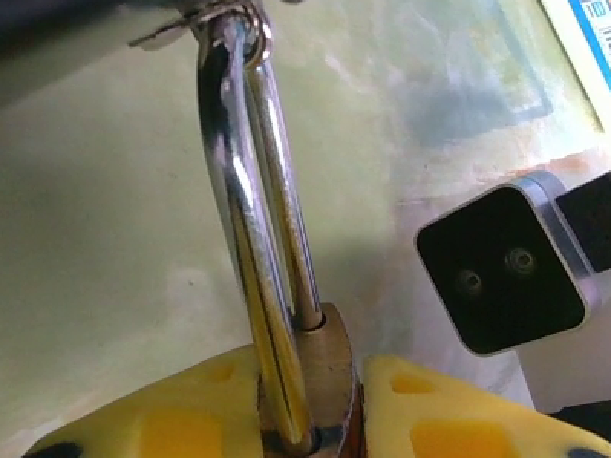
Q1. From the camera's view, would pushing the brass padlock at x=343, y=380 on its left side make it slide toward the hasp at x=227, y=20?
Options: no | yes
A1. no

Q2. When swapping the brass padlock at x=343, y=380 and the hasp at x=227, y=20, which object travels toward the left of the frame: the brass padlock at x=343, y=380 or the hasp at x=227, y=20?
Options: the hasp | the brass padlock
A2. the brass padlock

